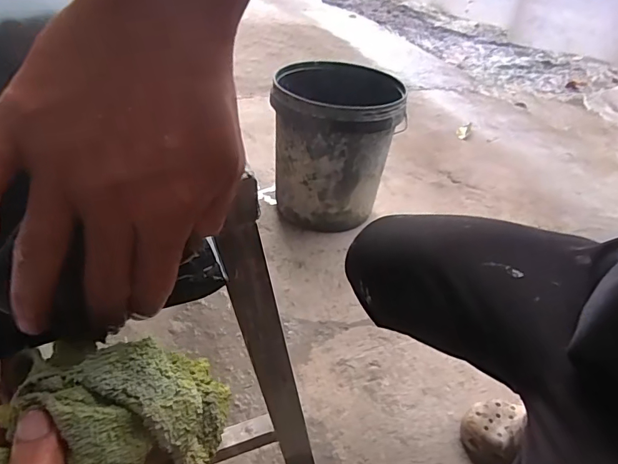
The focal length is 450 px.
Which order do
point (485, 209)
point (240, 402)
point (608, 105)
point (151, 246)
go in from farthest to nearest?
point (608, 105), point (485, 209), point (240, 402), point (151, 246)

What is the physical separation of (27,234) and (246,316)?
0.238 meters

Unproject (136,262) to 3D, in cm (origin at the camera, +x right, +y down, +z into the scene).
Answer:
(-7.7, 1.4, 19.7)

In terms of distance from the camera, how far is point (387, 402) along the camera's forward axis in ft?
2.388

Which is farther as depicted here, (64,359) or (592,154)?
(592,154)

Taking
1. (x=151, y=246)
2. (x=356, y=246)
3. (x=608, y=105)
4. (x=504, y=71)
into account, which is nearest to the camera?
(x=151, y=246)

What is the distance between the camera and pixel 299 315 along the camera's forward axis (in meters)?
0.871

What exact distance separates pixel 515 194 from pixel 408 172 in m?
0.317

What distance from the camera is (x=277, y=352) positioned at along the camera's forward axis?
0.430 metres

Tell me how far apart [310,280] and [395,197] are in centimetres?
43.8

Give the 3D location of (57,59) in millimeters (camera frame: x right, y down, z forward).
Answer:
(-96, -65, 176)

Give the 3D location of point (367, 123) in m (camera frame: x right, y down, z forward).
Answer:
(0.119, -0.218, 0.944)

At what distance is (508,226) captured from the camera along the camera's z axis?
54.8 centimetres

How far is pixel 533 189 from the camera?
140.6 centimetres

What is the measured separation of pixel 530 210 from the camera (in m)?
1.297

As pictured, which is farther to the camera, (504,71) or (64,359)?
(504,71)

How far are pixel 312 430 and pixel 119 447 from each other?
0.546m

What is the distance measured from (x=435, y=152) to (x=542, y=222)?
1.395 feet

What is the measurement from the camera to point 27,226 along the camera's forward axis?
0.175 m

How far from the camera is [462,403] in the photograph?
0.739 m

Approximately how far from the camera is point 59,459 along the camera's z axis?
176mm

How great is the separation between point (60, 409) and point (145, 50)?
5.87 inches

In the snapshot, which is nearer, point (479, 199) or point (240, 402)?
point (240, 402)
